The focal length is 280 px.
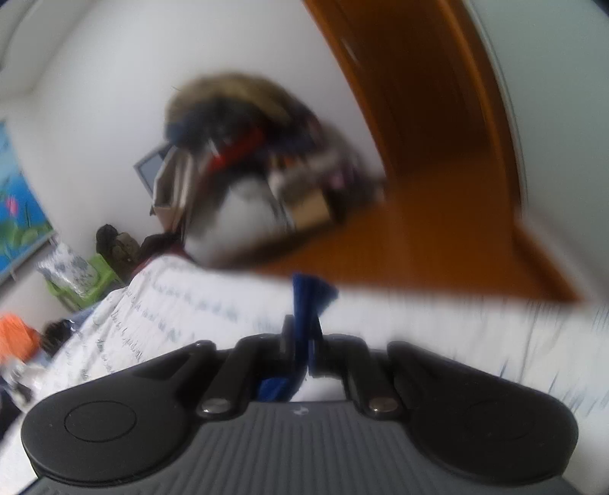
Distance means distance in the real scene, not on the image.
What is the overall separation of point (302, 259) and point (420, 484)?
1590 mm

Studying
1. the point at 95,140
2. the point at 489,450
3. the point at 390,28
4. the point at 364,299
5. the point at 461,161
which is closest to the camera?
the point at 489,450

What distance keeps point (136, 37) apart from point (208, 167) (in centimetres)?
135.6

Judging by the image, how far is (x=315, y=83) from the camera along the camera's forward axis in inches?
60.47

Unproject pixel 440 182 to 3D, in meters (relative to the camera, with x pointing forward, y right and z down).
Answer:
(1.604, 0.878, -0.464)

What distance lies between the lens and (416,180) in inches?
68.67

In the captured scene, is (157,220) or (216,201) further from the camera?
(157,220)

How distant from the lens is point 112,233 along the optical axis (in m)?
2.38

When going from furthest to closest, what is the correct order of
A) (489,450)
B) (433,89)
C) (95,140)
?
(95,140) → (433,89) → (489,450)

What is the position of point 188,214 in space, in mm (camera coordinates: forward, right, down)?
(1466, -620, -228)

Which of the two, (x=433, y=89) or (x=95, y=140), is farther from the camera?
(x=95, y=140)

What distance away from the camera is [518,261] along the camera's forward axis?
85.5 centimetres

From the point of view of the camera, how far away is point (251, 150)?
1.43 m

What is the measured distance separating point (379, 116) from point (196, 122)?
1.11 meters

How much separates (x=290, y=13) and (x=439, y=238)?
1.59 m

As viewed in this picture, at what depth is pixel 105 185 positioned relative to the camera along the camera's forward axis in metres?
2.18

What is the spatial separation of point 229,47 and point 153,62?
0.60m

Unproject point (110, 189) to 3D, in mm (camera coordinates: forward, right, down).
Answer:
(2196, -1806, -633)

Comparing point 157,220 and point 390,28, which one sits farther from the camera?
point 157,220

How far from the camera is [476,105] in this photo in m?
1.44

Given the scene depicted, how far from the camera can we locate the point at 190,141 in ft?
4.54

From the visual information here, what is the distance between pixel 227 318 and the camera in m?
0.35

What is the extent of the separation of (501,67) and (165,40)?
1.99 m
